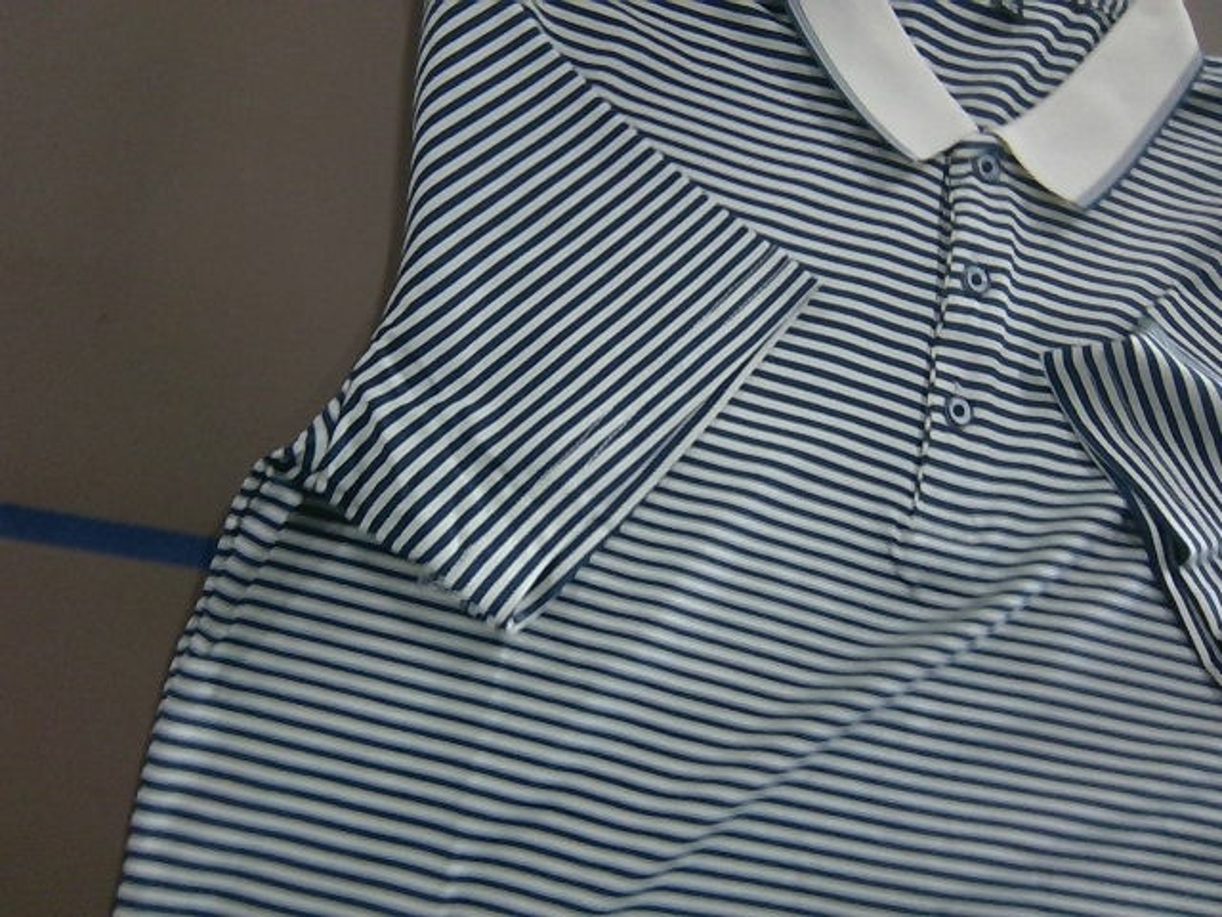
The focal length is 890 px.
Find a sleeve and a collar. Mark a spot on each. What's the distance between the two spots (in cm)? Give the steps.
Sleeve: pixel (579, 310), depth ≈ 29.5 cm
Collar: pixel (1089, 132), depth ≈ 34.9 cm
Offset in the image plane ≈ 21.4 cm
Depth offset = 34.9 - 29.5 = 5.4 cm
Total distance = sqrt(offset in the image plane^2 + depth offset^2) = sqrt(21.4^2 + 5.4^2) = 22.1 cm
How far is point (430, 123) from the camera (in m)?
0.29
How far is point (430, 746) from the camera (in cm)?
26.0
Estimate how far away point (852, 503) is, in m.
0.30
